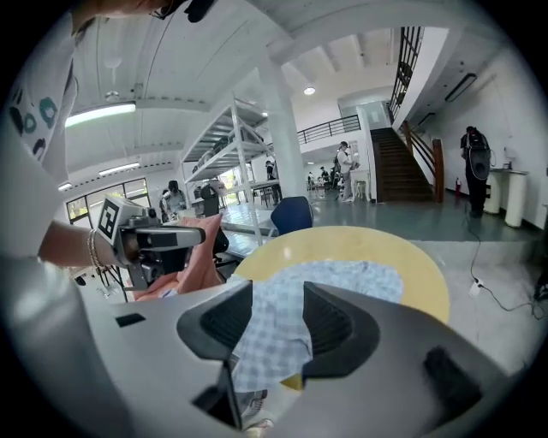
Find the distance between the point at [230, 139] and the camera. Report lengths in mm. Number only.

1269

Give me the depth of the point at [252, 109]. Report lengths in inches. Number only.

45.6

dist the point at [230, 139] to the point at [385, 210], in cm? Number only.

264.2

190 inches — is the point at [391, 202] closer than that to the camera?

yes

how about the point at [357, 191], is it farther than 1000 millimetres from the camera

yes

